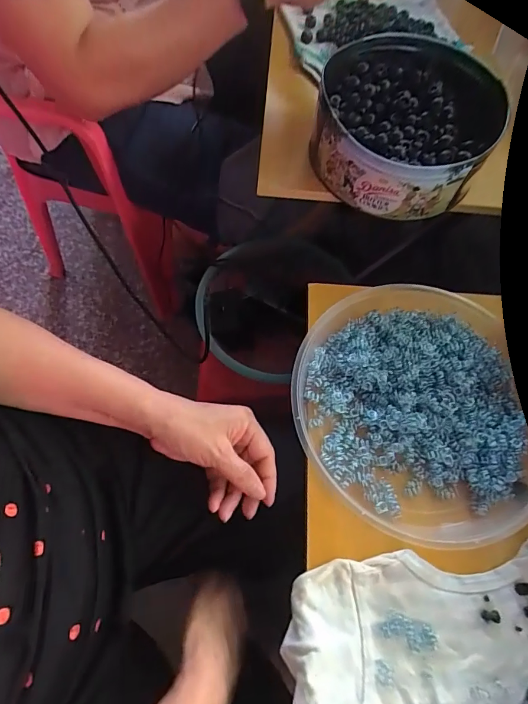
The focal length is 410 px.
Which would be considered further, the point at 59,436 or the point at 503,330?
the point at 503,330

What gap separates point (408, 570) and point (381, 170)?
1.162 feet

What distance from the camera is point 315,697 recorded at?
0.290 m

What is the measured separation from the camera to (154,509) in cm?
40.3

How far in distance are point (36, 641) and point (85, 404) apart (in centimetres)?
17.0

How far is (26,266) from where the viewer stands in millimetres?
1034

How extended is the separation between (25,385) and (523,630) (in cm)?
44.2

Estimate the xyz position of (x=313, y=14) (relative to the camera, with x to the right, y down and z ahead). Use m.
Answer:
(0.069, -0.475, 0.579)

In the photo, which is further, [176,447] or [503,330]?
[503,330]

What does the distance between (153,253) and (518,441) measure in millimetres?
661

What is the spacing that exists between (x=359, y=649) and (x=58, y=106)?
0.700m

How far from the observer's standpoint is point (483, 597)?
0.329 metres

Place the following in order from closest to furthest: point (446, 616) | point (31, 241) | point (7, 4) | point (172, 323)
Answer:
point (446, 616), point (7, 4), point (172, 323), point (31, 241)

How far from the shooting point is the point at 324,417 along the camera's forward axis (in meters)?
0.381

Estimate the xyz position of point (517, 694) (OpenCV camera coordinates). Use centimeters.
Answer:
(18.8, 25.3, 30.4)

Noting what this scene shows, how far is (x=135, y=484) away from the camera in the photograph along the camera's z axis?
39.7 centimetres

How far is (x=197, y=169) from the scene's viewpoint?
606 millimetres

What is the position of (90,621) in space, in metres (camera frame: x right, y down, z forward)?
(-0.139, 0.216, 0.330)

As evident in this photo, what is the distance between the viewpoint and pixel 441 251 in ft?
2.398

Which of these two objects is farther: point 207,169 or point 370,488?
point 207,169

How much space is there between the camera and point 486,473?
13.87 inches

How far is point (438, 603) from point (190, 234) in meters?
0.626

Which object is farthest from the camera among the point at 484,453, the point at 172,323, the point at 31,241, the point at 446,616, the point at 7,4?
the point at 31,241
